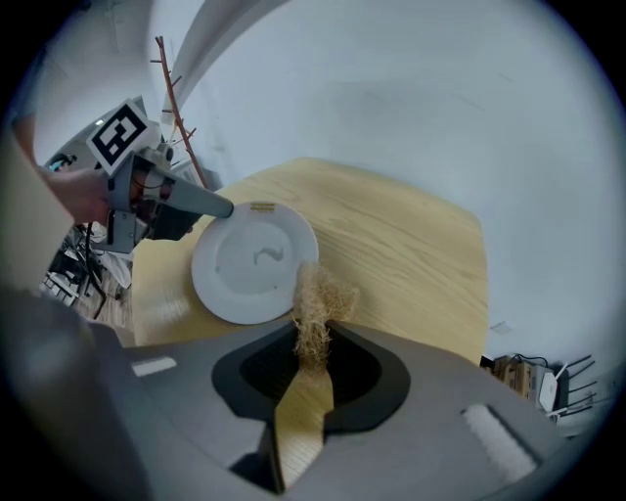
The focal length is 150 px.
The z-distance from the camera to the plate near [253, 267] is 169 mm.
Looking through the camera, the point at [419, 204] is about 257 mm away.
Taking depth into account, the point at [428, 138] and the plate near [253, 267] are 421 mm apart.
